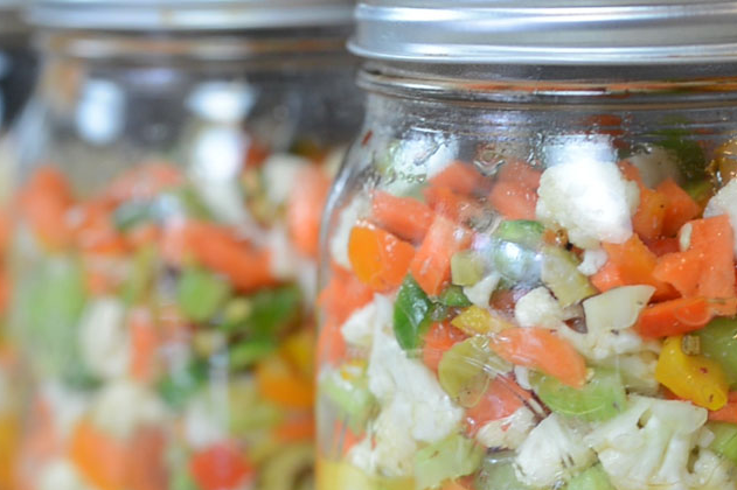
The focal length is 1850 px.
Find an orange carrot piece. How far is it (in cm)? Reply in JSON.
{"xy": [541, 354], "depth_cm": 26.7}
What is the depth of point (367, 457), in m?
0.296
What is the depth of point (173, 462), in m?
0.360
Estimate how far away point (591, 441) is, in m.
0.265
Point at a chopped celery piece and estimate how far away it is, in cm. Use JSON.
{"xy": [584, 397], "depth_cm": 26.5}
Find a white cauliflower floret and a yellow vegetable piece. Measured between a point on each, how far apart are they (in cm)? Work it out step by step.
White cauliflower floret: pixel (408, 384), depth ≈ 28.4 cm
Yellow vegetable piece: pixel (692, 376), depth ≈ 26.2 cm
Offset across the image ≈ 4.0 cm
Depth offset = 28.4 - 26.2 = 2.2 cm
Distance = sqrt(offset across the image^2 + depth offset^2) = sqrt(4.0^2 + 2.2^2) = 4.6 cm
